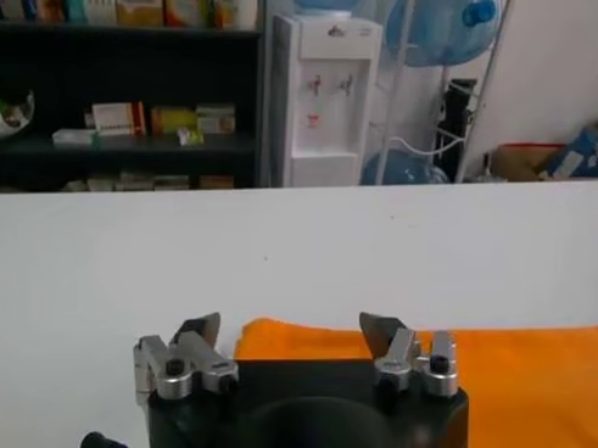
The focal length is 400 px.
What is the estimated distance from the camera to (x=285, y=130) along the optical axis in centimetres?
134.2

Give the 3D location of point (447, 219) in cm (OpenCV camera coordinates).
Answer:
(14.0, -0.4, 39.0)

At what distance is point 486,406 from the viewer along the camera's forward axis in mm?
219

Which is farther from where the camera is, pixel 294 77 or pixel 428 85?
pixel 428 85

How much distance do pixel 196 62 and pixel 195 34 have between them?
0.793 feet

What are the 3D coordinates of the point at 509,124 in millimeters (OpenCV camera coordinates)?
(983, -463, 1948)

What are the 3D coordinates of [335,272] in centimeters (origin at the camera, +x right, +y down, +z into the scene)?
(2.7, 3.7, 30.9)

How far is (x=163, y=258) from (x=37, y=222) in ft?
0.428

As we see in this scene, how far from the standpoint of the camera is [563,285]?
1.044 feet

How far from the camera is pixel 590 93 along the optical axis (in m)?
1.949

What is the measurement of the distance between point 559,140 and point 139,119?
1.961 metres

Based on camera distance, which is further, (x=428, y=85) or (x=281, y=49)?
(x=428, y=85)

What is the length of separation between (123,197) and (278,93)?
3.489ft

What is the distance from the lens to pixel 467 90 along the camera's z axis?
1608 mm

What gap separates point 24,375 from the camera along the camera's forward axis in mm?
209

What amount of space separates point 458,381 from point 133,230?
26.8 centimetres

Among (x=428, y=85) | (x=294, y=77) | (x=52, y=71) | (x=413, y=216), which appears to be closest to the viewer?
(x=413, y=216)

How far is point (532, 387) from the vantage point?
9.15 inches

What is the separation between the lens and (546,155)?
6.516ft

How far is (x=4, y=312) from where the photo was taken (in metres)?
0.246

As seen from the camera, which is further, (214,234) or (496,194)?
(496,194)

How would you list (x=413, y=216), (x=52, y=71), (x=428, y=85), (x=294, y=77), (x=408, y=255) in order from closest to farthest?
(x=408, y=255) → (x=413, y=216) → (x=294, y=77) → (x=52, y=71) → (x=428, y=85)

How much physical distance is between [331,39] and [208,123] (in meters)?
0.552
